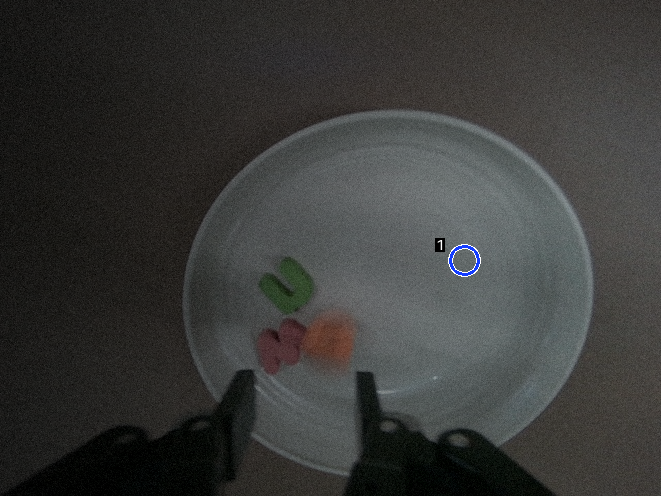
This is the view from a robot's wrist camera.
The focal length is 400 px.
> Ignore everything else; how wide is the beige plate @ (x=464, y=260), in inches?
7.6 in or so.
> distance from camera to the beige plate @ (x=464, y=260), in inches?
The beige plate @ (x=464, y=260) sits about 8.1 in away.
